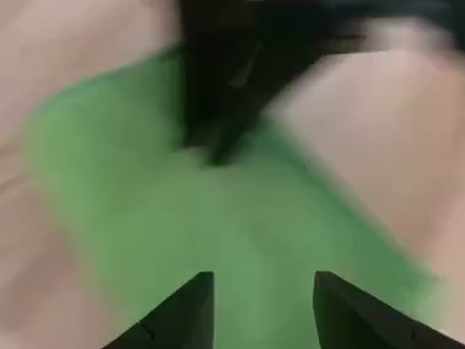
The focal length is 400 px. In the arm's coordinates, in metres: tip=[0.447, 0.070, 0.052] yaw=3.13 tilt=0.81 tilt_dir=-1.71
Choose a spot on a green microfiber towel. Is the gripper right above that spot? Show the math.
Green microfiber towel: at (168, 216)
Where the gripper would land: (240, 324)
Error right in the image: about -0.032 m
Error up in the image: about 0.045 m
Image right, in the arm's axes = (cos(yaw), sin(yaw)) = (cos(3.13), sin(3.13)) = (-1.000, 0.012)
Image up, in the arm's axes = (-sin(yaw), cos(yaw)) = (-0.012, -1.000)
Move = error right * image right + error up * image up = -0.032 * (-1.000, 0.012) + 0.045 * (-0.012, -1.000) = (0.031, -0.045) m
Goal = tip + move = (0.447, 0.070) + (0.031, -0.045) = (0.478, 0.025) m
Distance to move = sqrt(0.031^2 + (-0.045)^2) = 0.055 m
Lined up (within 0.02 m)? 0.055 >= 0.02, so no
